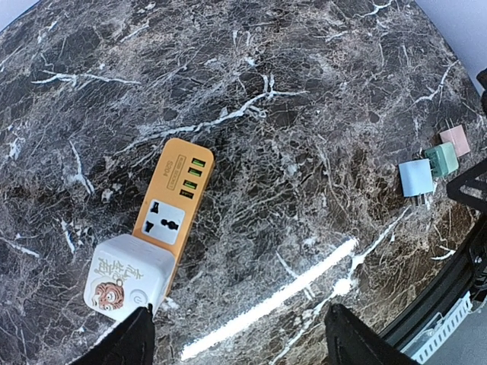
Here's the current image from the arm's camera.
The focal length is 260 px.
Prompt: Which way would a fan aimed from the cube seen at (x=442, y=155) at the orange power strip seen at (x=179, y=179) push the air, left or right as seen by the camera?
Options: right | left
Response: left

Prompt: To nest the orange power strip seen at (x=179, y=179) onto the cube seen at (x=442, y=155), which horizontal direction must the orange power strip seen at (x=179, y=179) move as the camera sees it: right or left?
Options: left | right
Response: right

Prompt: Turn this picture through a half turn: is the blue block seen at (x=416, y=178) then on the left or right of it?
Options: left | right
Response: left

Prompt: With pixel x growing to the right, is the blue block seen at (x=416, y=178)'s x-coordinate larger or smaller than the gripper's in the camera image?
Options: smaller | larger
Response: larger

